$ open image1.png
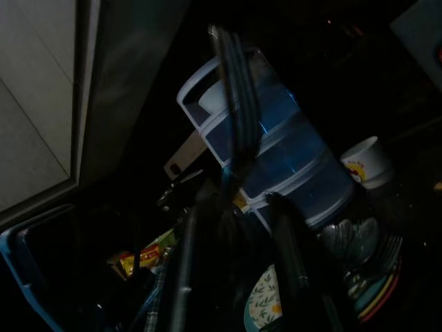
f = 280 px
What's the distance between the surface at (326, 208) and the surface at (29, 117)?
990 millimetres.
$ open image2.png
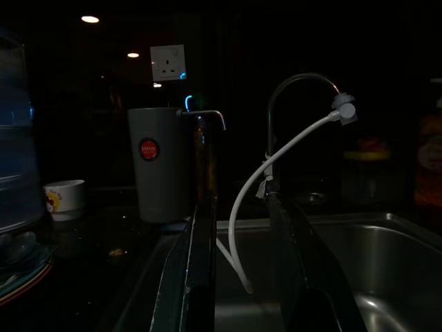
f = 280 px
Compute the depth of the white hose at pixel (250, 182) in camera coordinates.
543 millimetres.
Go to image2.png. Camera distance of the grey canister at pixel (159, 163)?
574 millimetres.
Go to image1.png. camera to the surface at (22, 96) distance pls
861 millimetres.
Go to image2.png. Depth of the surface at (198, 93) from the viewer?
667 millimetres.
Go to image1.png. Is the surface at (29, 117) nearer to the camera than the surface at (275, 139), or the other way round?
The surface at (275, 139).
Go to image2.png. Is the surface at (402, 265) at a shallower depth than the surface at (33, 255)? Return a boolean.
False
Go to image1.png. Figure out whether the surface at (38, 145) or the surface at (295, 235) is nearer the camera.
The surface at (295, 235).
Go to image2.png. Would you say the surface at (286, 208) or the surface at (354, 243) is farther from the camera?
The surface at (354, 243).
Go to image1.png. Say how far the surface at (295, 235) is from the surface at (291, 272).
11 millimetres.
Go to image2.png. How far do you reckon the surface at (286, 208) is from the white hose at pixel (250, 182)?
454 millimetres.
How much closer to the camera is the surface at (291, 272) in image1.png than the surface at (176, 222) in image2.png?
543 millimetres.
